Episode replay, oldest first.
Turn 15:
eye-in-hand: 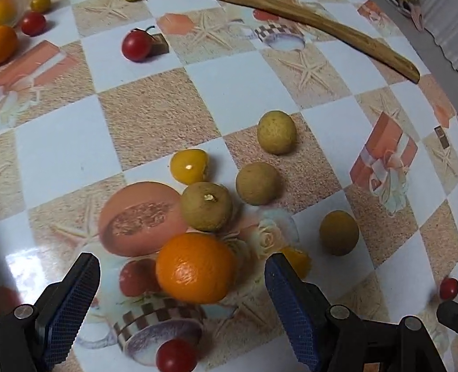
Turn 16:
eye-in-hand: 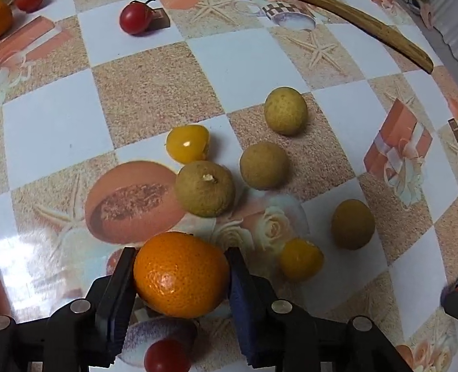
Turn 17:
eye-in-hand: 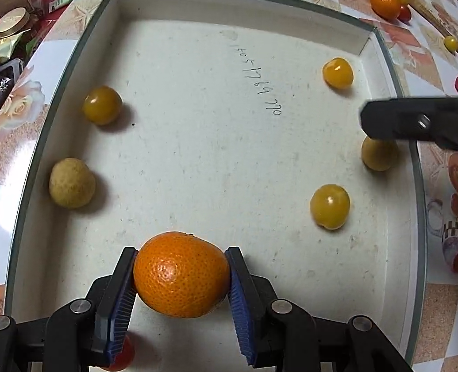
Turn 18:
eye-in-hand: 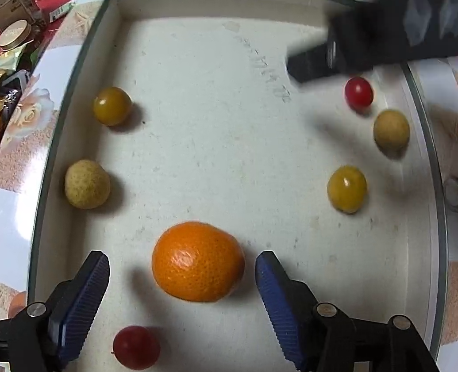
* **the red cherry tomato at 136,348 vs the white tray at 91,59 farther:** the white tray
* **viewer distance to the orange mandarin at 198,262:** 95 millimeters
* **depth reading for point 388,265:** 140 millimeters
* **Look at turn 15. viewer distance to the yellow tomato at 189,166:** 145 millimeters
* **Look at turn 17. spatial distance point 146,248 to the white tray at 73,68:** 111 millimeters
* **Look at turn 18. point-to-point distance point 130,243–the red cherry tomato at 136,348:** 55 millimeters
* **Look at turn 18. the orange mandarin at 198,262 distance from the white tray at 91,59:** 137 millimeters
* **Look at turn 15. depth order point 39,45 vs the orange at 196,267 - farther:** point 39,45
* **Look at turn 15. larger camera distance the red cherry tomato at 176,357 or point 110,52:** point 110,52
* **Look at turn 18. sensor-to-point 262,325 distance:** 127 millimeters
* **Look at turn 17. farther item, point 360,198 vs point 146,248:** point 360,198
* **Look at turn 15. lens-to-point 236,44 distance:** 204 millimeters
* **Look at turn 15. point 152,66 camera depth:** 180 millimeters
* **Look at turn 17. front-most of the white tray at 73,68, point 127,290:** point 127,290
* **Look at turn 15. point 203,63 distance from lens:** 190 millimeters
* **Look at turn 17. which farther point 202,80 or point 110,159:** point 202,80
